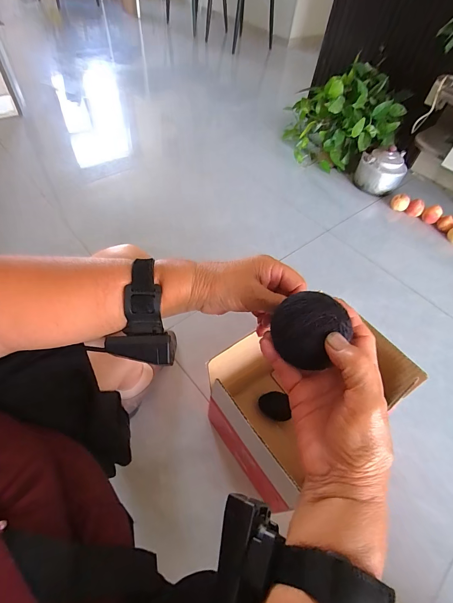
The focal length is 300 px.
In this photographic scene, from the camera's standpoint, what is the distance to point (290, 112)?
171.5 centimetres

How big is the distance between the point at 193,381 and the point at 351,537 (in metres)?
0.603

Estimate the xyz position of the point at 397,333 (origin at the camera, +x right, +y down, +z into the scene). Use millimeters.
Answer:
(531, 98, 940)

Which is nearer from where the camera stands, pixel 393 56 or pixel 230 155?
pixel 393 56

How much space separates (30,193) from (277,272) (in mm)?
1890

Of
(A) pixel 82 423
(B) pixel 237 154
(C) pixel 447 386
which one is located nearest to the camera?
(A) pixel 82 423

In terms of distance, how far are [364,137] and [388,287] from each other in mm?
796

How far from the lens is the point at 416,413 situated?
2.569 feet

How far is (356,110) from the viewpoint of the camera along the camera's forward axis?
4.447 feet

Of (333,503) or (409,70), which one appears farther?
(409,70)

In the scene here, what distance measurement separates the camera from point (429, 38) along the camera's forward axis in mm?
1329

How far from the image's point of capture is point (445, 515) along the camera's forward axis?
2.177 feet

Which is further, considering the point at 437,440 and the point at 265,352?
the point at 437,440

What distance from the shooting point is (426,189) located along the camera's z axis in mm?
1511

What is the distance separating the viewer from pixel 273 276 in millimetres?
318

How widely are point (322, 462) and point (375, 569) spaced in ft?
0.208

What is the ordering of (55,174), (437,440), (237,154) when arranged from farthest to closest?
(237,154)
(55,174)
(437,440)

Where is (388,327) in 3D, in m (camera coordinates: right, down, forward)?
(0.514, 0.084, 0.957)

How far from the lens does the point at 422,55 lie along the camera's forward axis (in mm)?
1363

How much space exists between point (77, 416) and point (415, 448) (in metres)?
0.768

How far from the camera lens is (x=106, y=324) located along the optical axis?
1.001 ft

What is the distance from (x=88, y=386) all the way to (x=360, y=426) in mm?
298

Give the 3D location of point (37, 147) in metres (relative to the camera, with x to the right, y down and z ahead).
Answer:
(-1.013, -0.828, 1.620)
